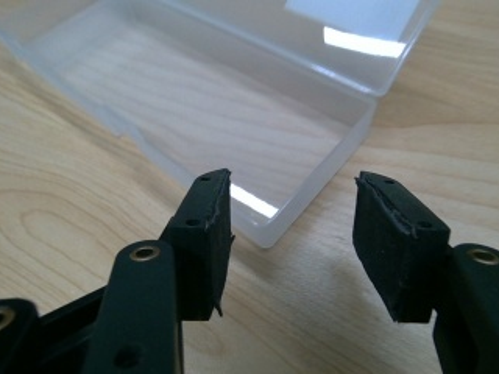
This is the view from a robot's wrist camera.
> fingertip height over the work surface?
1.8 centimeters
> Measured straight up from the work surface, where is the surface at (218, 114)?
0.0 centimeters
